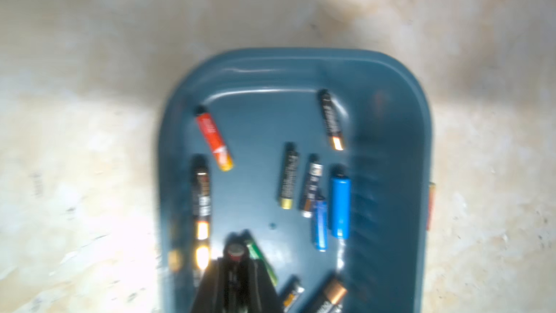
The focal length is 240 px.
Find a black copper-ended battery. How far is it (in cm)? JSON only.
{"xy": [334, 130], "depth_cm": 19.7}
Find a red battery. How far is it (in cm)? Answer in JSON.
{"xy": [208, 128], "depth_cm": 17.8}
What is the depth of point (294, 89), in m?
0.194
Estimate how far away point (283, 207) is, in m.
0.196
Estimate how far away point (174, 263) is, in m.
0.136
